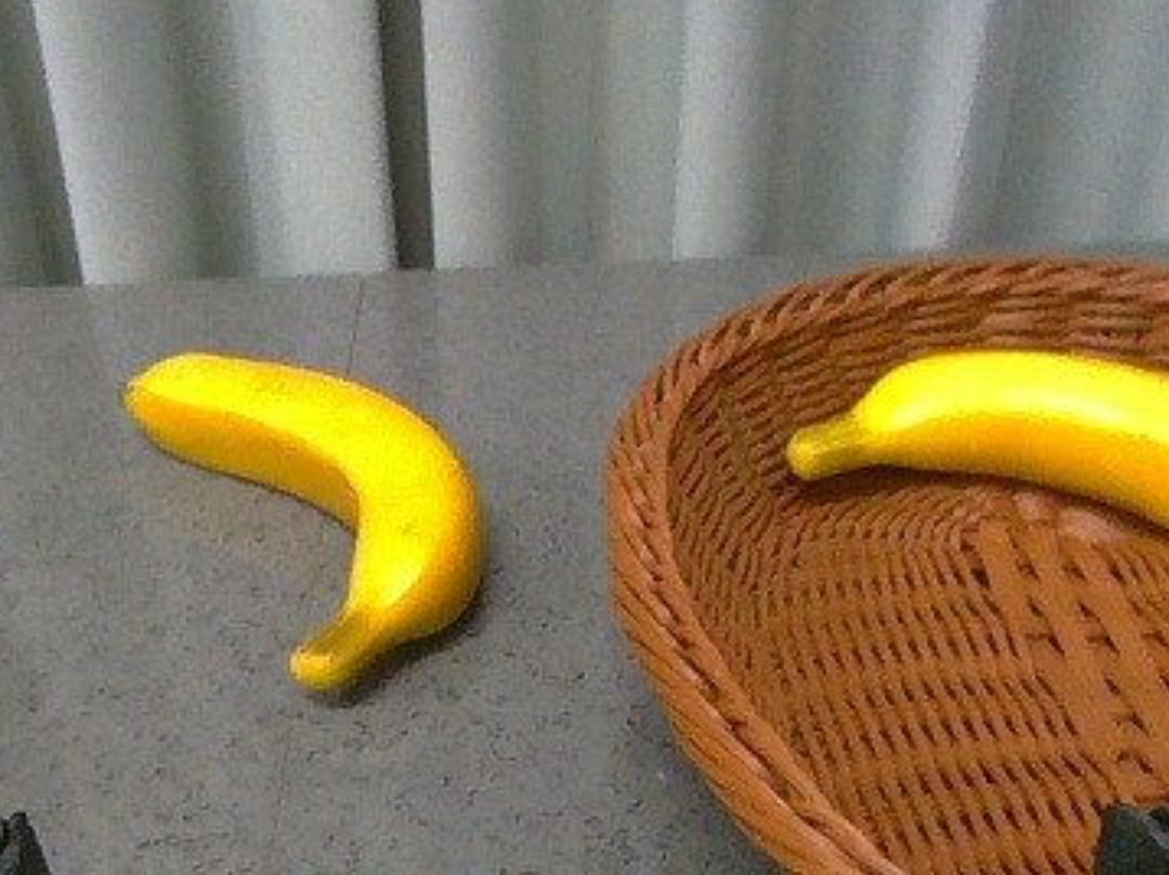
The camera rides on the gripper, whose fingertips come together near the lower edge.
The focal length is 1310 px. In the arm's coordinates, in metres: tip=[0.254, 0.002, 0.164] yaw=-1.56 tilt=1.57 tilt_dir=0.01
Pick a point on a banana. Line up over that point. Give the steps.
Banana: pixel (1144, 452)
Where the gripper would land: below the image
Offset right in the image ≈ 0.187 m
Offset up in the image ≈ 0.256 m
Image right, in the arm's axes = (cos(yaw), sin(yaw)) = (cos(-1.56), sin(-1.56)) = (0.011, -1.000)
Image up, in the arm's axes = (-sin(yaw), cos(yaw)) = (1.000, 0.011)
Move = offset right · image right + offset up · image up = 0.187 · (0.011, -1.000) + 0.256 · (1.000, 0.011) = (0.258, -0.184) m
New position = tip + move = (0.254, 0.002) + (0.258, -0.184) = (0.512, -0.182) m
Length of the move = √(0.258² + (-0.184)²) = 0.317 m
Lined up already (within 0.02 m)? 0.317 ≥ 0.02, so no
